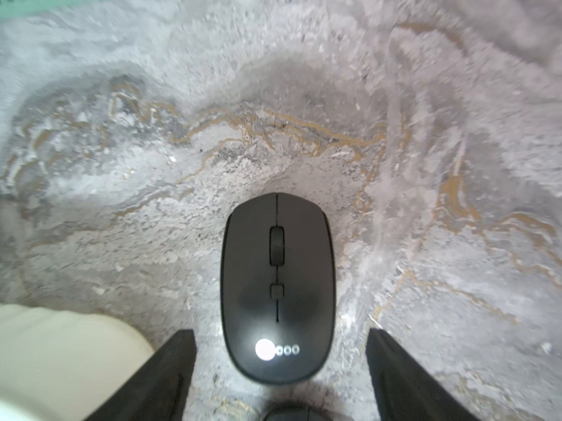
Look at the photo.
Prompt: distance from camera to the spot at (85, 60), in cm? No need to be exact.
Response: 13 cm.

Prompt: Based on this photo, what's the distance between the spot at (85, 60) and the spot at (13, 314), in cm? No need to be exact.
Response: 13 cm.

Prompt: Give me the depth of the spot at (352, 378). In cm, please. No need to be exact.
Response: 15 cm.

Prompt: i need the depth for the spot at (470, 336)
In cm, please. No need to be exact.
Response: 14 cm.

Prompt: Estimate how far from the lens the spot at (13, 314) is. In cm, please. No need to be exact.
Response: 13 cm.

